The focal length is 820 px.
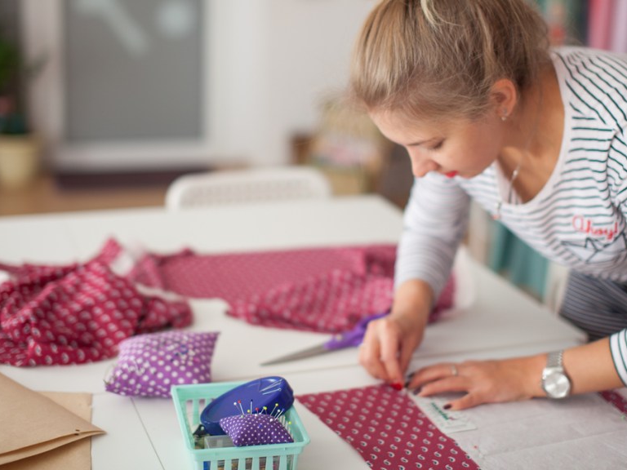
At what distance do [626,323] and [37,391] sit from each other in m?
0.99

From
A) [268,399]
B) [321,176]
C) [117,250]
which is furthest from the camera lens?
[321,176]

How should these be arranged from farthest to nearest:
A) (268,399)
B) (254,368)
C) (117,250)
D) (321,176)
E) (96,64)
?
(96,64) → (321,176) → (117,250) → (254,368) → (268,399)

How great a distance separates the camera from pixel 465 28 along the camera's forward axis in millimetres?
1076

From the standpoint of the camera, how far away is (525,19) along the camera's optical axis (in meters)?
1.14

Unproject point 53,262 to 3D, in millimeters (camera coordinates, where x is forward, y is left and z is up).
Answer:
(1660, 520, -55)

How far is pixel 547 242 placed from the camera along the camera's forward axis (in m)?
1.29

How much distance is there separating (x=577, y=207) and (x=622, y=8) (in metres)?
1.71

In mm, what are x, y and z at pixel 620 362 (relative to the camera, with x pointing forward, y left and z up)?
(1175, -443, -185)

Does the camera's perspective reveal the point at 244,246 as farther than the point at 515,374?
Yes

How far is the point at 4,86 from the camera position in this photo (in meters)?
4.23

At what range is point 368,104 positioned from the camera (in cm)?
114

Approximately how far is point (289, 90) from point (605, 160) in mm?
3377

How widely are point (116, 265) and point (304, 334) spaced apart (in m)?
0.42

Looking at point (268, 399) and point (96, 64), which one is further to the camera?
point (96, 64)

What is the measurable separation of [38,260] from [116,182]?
2756mm

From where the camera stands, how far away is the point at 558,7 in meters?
2.74

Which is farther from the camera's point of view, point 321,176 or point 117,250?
point 321,176

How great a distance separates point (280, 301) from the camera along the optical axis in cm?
151

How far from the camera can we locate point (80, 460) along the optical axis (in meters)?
1.04

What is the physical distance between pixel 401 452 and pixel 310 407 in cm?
17

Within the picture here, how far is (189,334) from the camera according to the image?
4.18ft

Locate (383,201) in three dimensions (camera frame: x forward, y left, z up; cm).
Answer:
(217, -18, 9)
